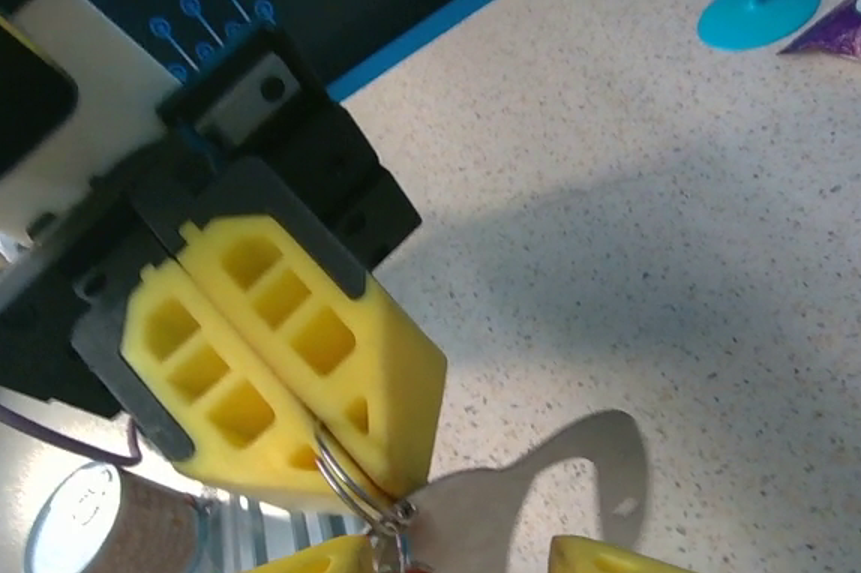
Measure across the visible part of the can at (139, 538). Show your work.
Physical size ≈ 9.5 cm
Opposite edges: (36, 521), (200, 548)
Size in the image = √((200 - 36)² + (548 - 521)²) = 166 px
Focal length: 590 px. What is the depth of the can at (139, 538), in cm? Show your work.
Distance from the camera = focal length · physical size / size in the image = 590 · 9.5 / 166 = 33.8 cm
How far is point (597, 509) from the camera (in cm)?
27.5
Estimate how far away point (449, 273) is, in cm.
39.8
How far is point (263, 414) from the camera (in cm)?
11.2
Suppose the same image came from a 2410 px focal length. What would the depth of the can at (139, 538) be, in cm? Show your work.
Distance from the camera = focal length · physical size / size in the image = 2410 · 9.5 / 166 = 137.9 cm
